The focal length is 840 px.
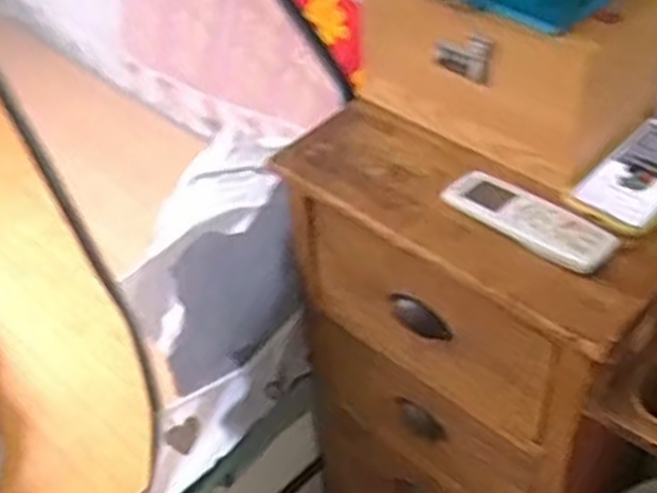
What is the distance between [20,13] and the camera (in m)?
1.717

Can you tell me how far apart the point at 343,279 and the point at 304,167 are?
0.145 meters

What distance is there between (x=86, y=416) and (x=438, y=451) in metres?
0.471

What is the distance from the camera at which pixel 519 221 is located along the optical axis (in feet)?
2.461

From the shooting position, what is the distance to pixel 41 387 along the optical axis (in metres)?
1.165

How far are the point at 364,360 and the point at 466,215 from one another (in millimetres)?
292

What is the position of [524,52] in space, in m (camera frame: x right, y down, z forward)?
(0.172, -0.171, 0.747)

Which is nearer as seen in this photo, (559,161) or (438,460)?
(559,161)

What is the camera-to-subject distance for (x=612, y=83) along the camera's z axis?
834mm

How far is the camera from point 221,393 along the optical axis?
988mm

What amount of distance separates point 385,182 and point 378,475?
502 millimetres

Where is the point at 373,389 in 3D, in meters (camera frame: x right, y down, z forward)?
(0.055, 0.175, 1.026)

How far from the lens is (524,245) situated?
0.750 metres

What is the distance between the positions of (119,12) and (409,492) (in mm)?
1000

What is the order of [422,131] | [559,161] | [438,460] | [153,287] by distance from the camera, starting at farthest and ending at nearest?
[153,287]
[438,460]
[422,131]
[559,161]

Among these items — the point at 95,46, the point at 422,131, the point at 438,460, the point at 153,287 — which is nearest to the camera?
the point at 422,131

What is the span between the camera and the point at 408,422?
100.7cm

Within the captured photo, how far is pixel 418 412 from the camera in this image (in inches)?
38.43

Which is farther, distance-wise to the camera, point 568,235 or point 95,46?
point 95,46

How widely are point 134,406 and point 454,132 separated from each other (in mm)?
567

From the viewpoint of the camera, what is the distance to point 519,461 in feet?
2.897

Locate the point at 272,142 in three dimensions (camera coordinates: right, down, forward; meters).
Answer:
(-0.081, -0.151, 1.231)

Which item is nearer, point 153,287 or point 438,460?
point 438,460
